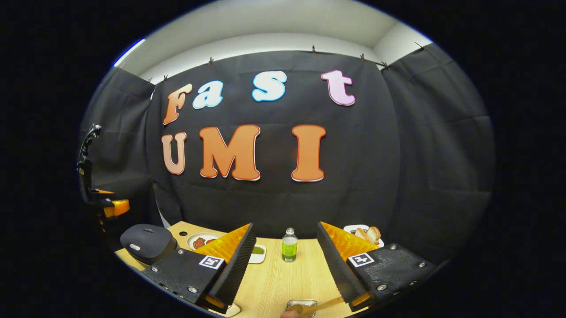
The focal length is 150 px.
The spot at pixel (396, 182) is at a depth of 67.4 cm.
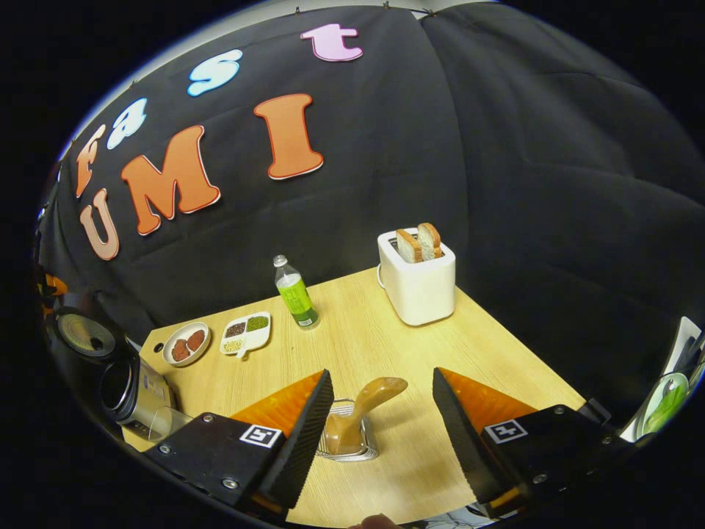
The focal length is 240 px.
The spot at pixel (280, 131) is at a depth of 56.8 cm.
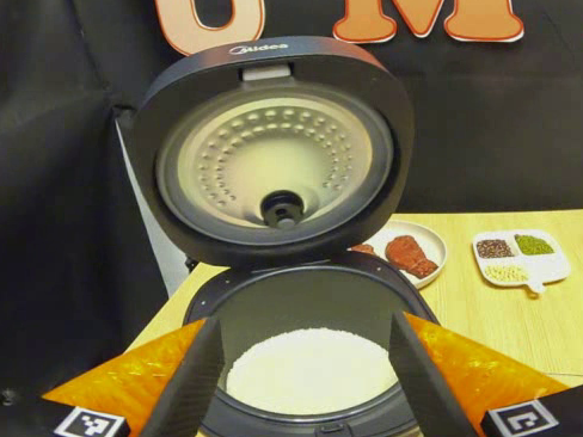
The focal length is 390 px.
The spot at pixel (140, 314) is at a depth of 112.8 cm.
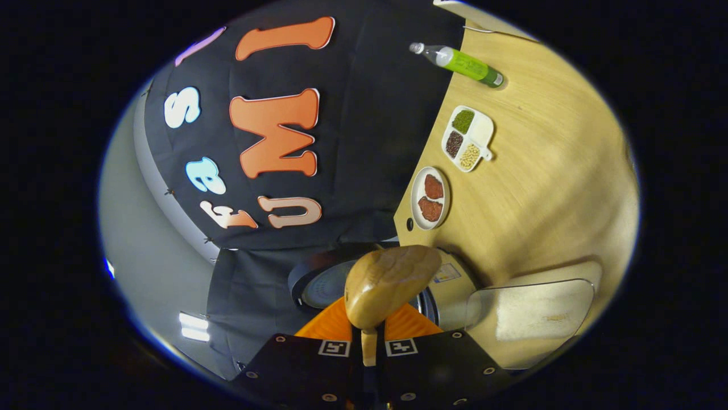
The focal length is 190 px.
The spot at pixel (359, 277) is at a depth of 8.2 cm.
